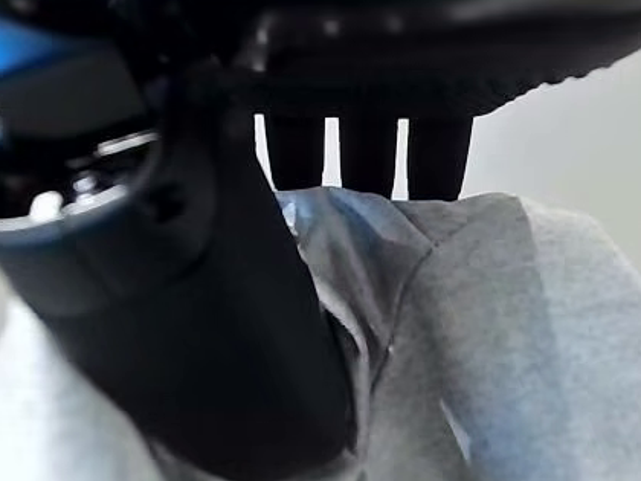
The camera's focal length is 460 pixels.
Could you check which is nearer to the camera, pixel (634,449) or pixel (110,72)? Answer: pixel (110,72)
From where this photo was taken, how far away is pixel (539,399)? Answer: ~90 millimetres
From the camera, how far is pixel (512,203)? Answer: ~106 millimetres
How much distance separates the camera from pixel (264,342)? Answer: ~69 millimetres
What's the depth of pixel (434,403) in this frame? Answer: ~97 millimetres
